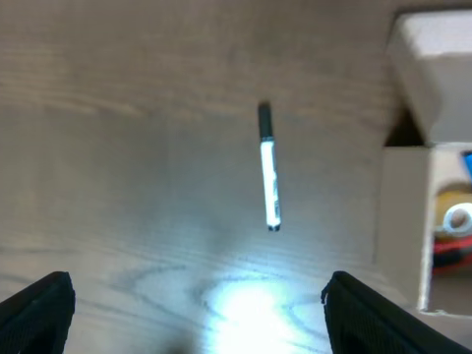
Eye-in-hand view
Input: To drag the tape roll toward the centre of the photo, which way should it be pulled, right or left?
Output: Left.
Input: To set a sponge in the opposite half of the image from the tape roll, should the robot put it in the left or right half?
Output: Left.
